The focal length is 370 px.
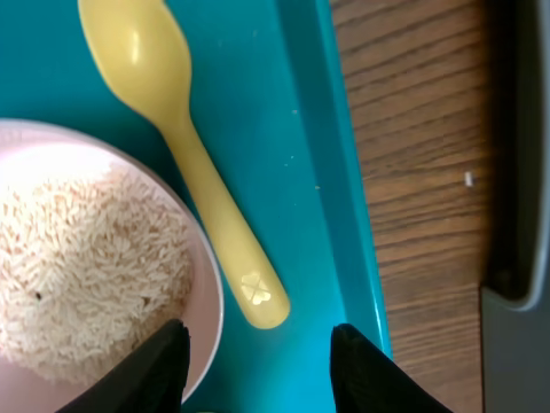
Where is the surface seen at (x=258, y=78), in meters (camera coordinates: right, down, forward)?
(-0.007, -0.051, 0.149)

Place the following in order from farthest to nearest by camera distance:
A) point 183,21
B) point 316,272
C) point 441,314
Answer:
point 441,314 → point 316,272 → point 183,21

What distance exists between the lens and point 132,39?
127 mm

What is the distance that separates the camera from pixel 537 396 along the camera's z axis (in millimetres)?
176

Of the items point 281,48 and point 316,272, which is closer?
point 281,48

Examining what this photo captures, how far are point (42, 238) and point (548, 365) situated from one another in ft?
0.719

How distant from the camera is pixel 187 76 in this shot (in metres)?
0.135

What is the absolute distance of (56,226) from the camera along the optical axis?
143 millimetres

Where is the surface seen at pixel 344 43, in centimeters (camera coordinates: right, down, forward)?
(2.8, -6.7, 15.3)

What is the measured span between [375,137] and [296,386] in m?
0.133

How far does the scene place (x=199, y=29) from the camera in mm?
141

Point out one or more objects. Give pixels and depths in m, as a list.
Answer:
- spoon [185, 161]: 0.147 m

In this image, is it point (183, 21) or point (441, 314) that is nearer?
point (183, 21)

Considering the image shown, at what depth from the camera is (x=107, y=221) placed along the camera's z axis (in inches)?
5.74

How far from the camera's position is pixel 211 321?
141 mm

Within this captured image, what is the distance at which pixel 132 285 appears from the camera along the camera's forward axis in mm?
152

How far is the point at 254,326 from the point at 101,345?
68mm

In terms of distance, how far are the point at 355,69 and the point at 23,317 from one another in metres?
0.170
